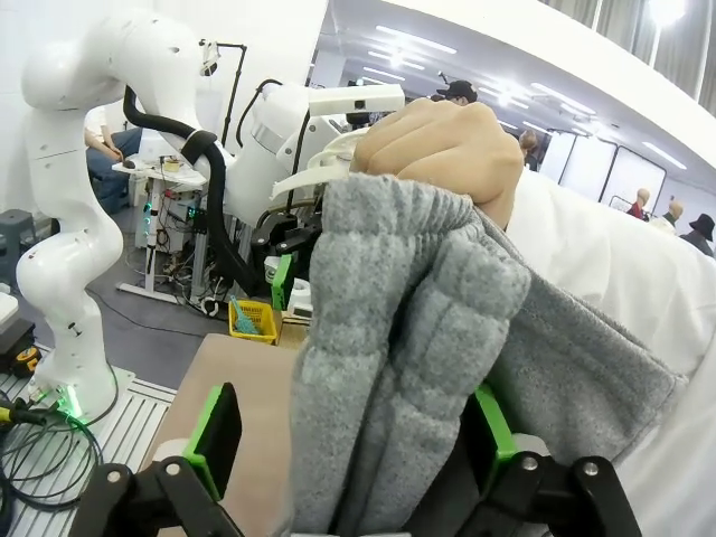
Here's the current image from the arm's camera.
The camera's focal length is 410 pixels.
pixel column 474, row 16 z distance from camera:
10.6 feet.
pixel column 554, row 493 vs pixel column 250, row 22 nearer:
Pixel column 554, row 493.
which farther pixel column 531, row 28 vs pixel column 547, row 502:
Pixel column 531, row 28.
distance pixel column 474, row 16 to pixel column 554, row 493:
13.8 feet.
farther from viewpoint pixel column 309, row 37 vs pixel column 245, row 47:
Pixel column 309, row 37.
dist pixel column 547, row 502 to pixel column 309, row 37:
13.2 feet.
